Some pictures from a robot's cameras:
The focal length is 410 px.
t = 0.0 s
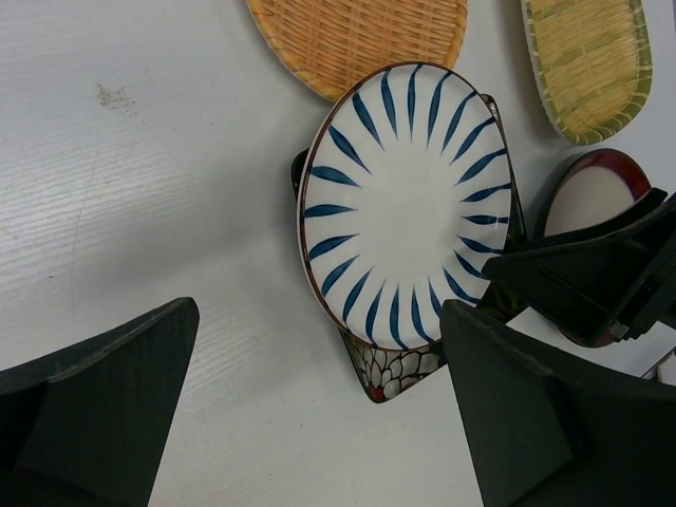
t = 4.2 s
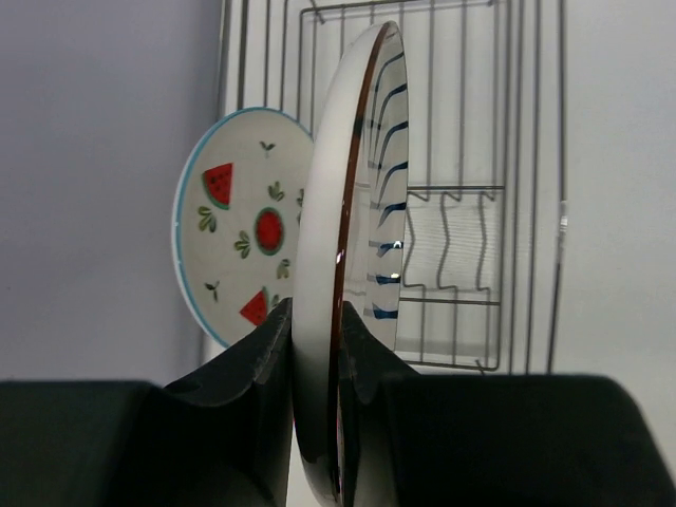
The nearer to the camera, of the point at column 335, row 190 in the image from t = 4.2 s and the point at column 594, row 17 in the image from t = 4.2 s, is the point at column 335, row 190 in the image from t = 4.2 s.
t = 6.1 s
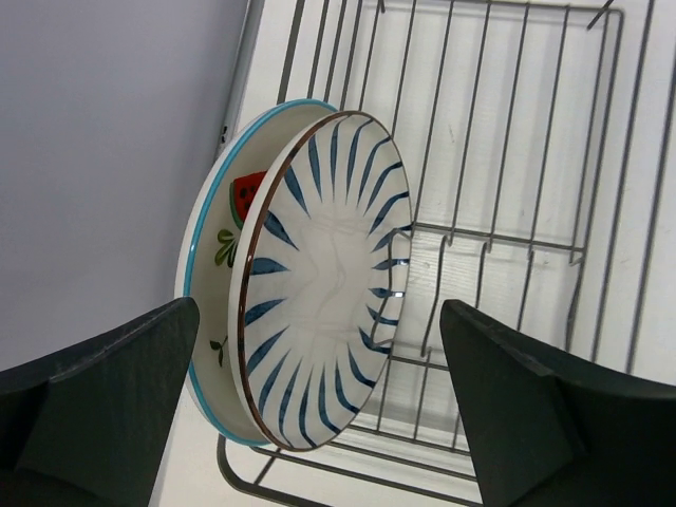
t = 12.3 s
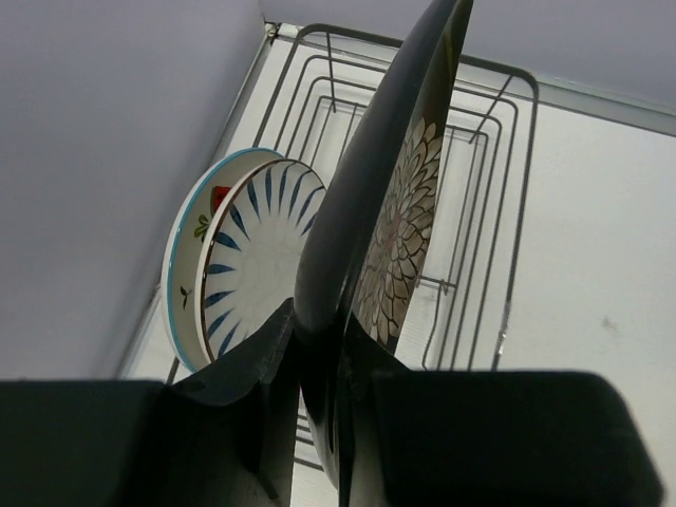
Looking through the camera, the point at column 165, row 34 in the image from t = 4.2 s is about 0.42 m away.
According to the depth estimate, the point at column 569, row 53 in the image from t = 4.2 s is 0.40 m from the camera.
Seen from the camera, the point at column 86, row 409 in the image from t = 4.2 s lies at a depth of 0.03 m.
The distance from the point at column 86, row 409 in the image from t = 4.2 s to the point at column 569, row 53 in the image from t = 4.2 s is 0.49 m.
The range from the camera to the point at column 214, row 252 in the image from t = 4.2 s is 0.29 m.
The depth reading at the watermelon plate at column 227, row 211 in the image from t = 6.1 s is 0.18 m.
